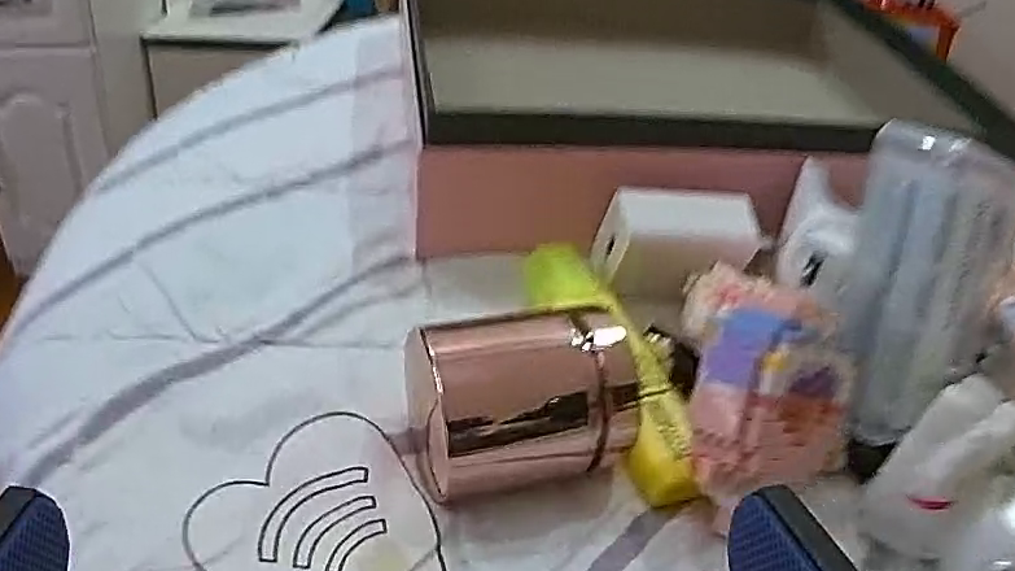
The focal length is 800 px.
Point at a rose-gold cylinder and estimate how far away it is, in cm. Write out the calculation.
Position in the image: (521, 409)
Edge pixels: (502, 312), (536, 483)
Apparent span = sqrt((536 - 502)**2 + (483 - 312)**2) = 174 px
Real span ~ 4.4 cm
Distance = focal length * real span / apparent span = 800 * 4.4 / 174 = 20.2 cm
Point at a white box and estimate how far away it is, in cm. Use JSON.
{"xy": [677, 234], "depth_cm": 25.5}
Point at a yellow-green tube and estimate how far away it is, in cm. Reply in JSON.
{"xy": [663, 456], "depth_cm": 19.8}
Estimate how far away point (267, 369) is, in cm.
23.7
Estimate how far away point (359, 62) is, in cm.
42.8
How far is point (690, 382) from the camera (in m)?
0.228
